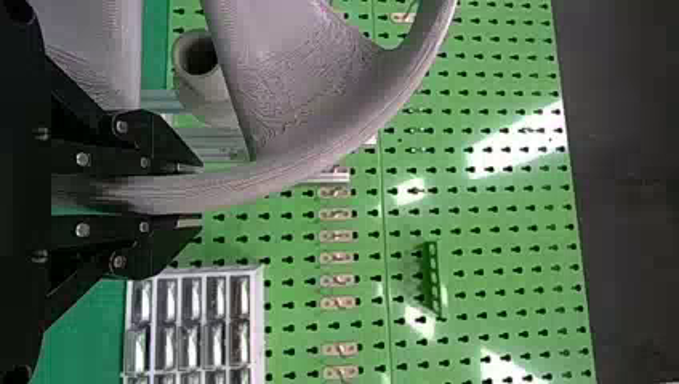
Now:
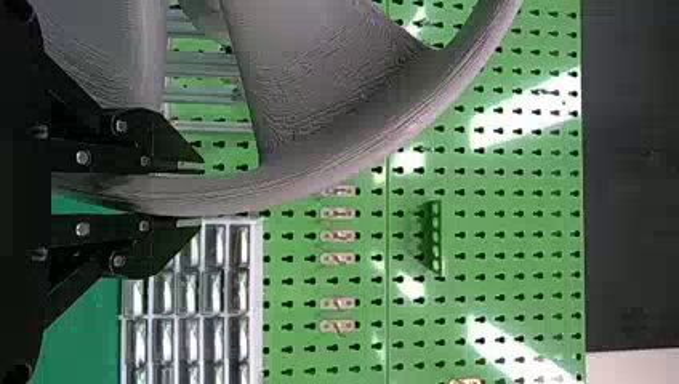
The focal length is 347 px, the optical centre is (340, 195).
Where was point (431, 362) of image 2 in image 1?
out of view
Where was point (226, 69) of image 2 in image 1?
[224, 140]
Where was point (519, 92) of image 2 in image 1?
[506, 131]
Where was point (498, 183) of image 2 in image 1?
[493, 220]
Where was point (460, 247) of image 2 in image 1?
[460, 285]
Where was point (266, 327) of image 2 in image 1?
[269, 376]
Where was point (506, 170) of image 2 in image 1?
[500, 207]
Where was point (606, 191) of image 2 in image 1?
[602, 220]
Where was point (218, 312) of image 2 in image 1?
[219, 366]
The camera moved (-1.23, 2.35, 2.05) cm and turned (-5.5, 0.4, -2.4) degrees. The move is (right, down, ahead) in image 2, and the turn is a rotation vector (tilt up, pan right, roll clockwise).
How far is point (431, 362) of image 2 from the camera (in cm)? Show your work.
Match in image 1: out of view, so can't triangulate
Depth: about 74.1 cm
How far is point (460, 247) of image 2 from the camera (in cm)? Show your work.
Match in image 1: (460, 285)
Lens distortion: small
Corrected for the turn = (460, 285) rotated by (5.5, -0.4, 2.4) degrees = (452, 255)
Parallax in x = 452 - 460 = -8 px, too small to triangulate
Depth: about 75.6 cm
